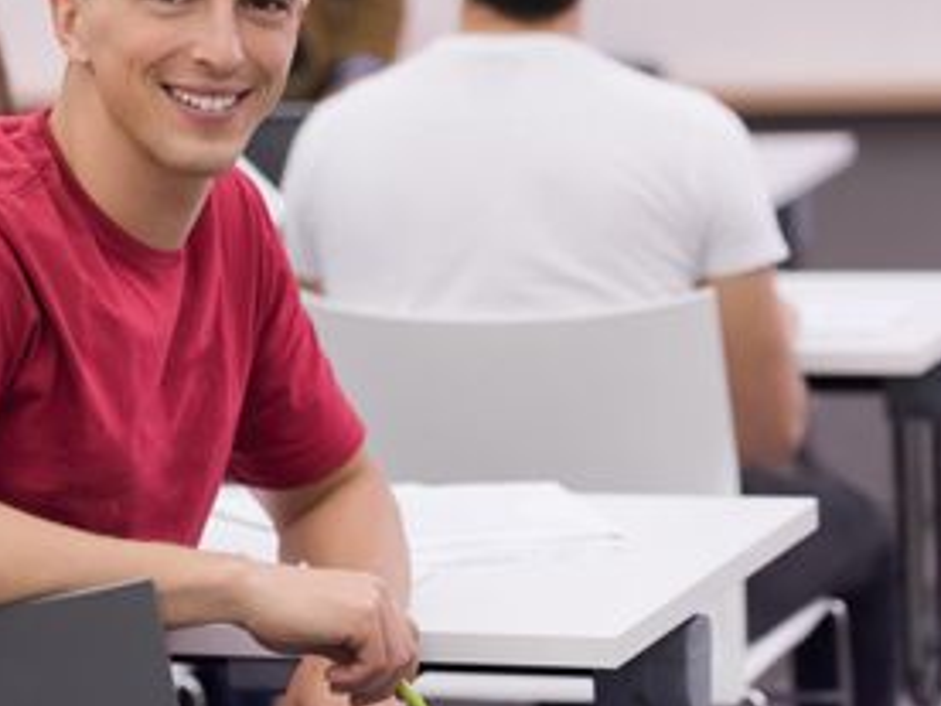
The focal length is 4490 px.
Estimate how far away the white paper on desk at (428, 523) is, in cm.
380.0
